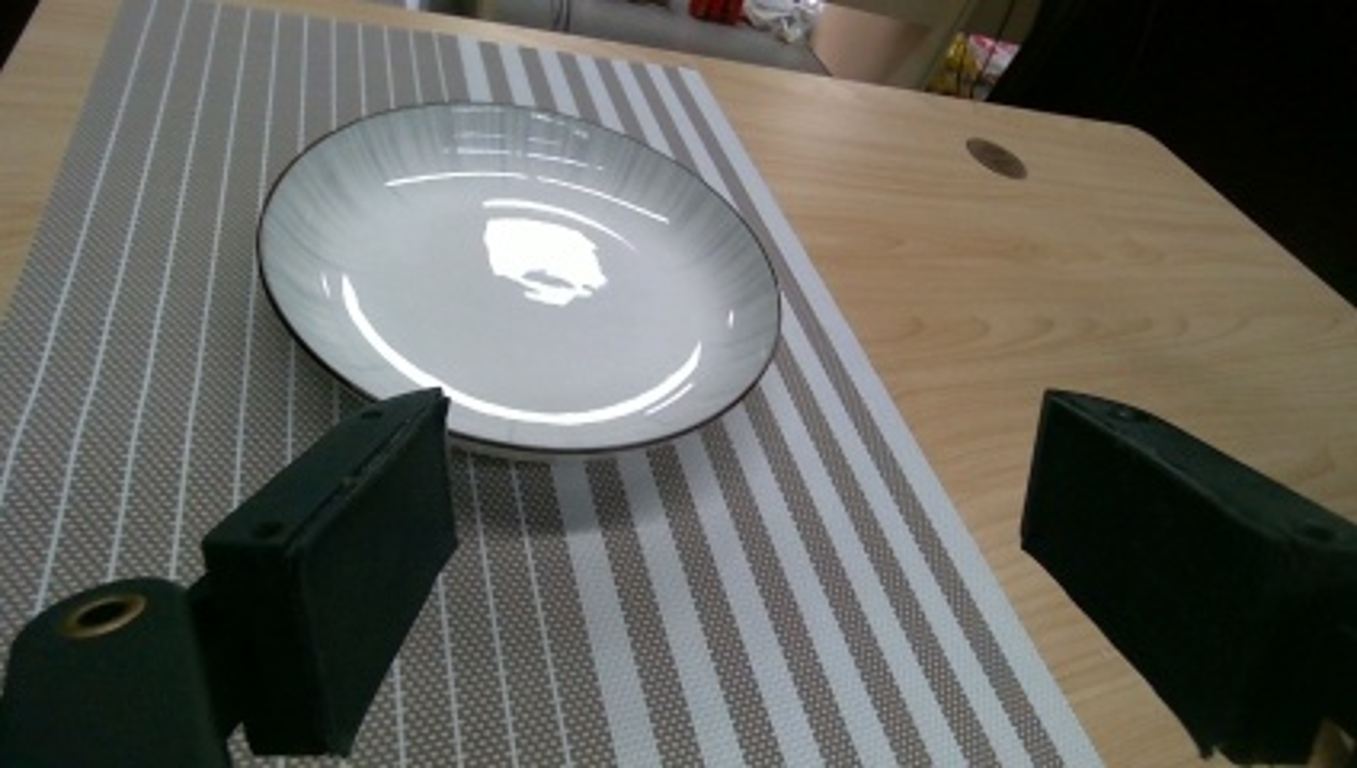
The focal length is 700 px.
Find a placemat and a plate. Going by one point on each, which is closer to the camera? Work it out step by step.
Placemat: at (718, 600), depth ~ 21.3 cm
Plate: at (507, 264), depth ~ 27.9 cm
Depths: 21.3 < 27.9
Closer: placemat
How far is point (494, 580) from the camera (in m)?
0.197
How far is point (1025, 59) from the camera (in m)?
1.447
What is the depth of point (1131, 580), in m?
0.077
